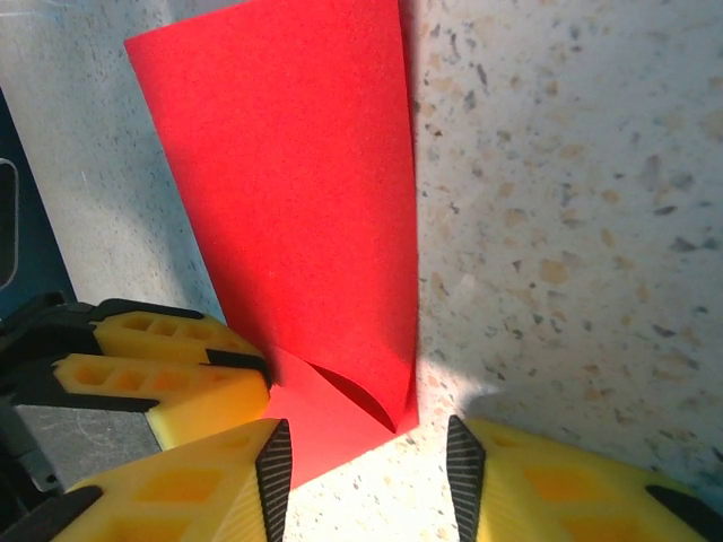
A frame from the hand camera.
you need to point at the red paper at x=277, y=96 - up or down in your camera picture?
=> Up.
How far away does the red paper at x=277, y=96 sit from the point where this was shot?
=> 10.3 cm.
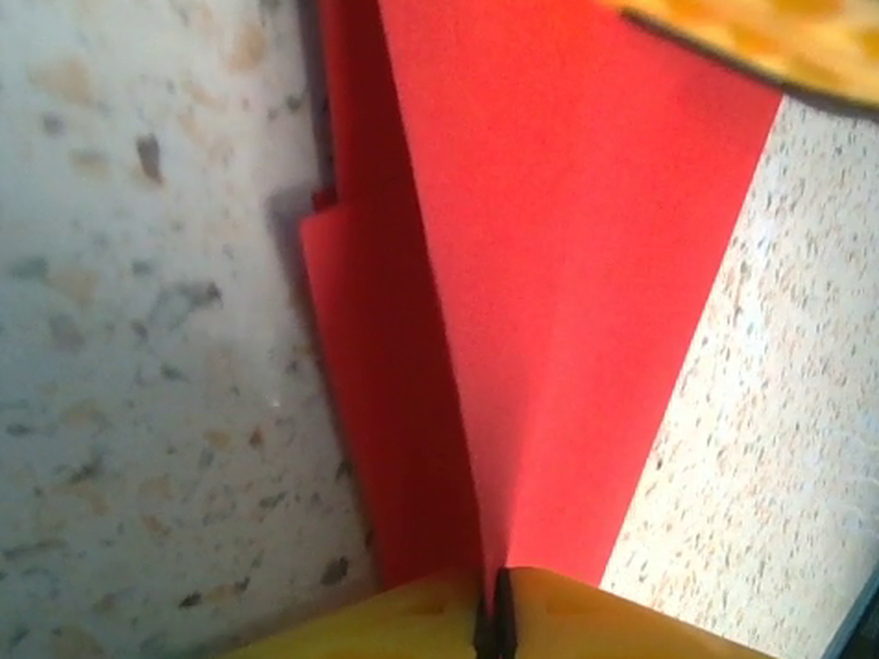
you need to point at the red sheet at x=547, y=165 - up or down in your camera picture?
=> Up.
How far away does the red sheet at x=547, y=165 sit from the point where this was shot?
=> 9.0 cm.
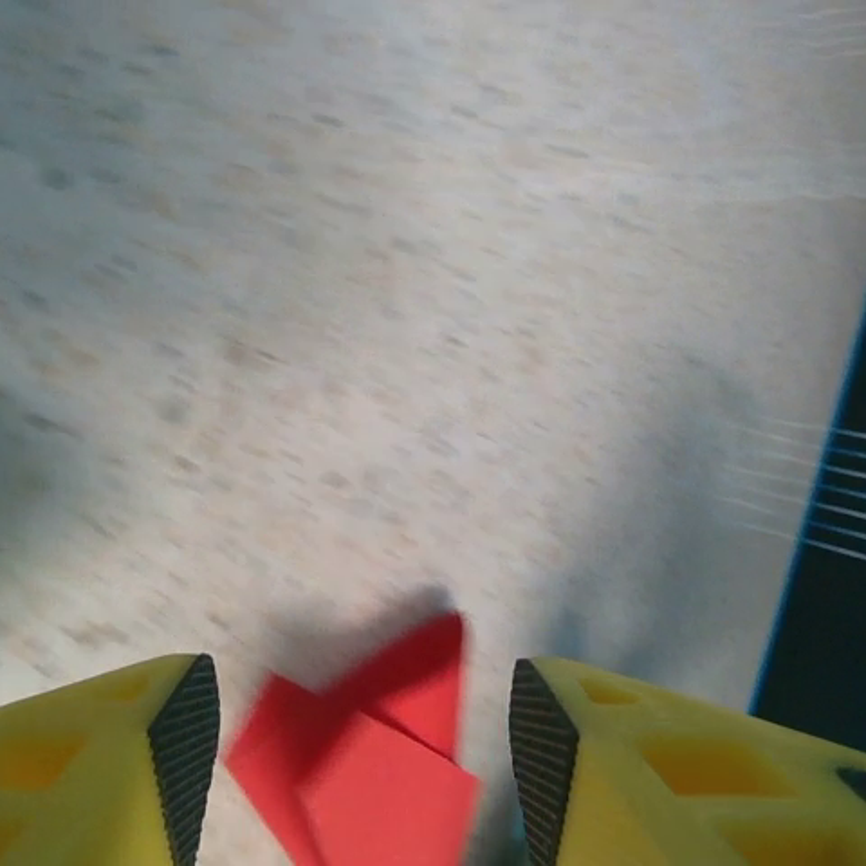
you need to point at the red paper at x=323, y=765 - up or down in your camera picture?
=> Down.
How far away does the red paper at x=323, y=765 sit from the point where this was shot?
=> 13.9 cm.
